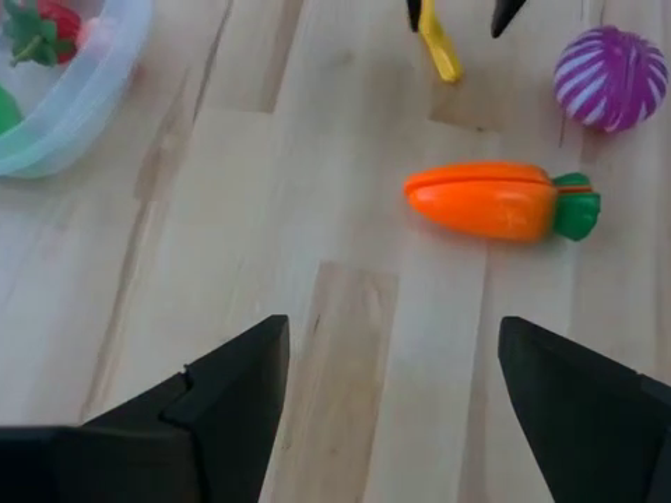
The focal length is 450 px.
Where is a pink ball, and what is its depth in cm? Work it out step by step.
Pixel: (610, 83)
Opposite edges: (563, 56), (659, 104)
Size in pixels = sqrt((659 - 563)**2 + (104 - 56)**2) = 107 px
Real size ~ 5.4 cm
Distance from the camera = focal length * real size / size in pixels = 450 * 5.4 / 107 = 22.7 cm
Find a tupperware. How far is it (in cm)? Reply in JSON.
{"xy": [66, 95], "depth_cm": 20.8}
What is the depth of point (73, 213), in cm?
24.4
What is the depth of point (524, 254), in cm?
24.0
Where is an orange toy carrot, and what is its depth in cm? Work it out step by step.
Pixel: (498, 200)
Opposite edges: (404, 186), (597, 213)
Size in pixels = sqrt((597 - 404)**2 + (213 - 186)**2) = 195 px
Real size ~ 9.2 cm
Distance from the camera = focal length * real size / size in pixels = 450 * 9.2 / 195 = 21.2 cm
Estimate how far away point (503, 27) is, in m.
0.245
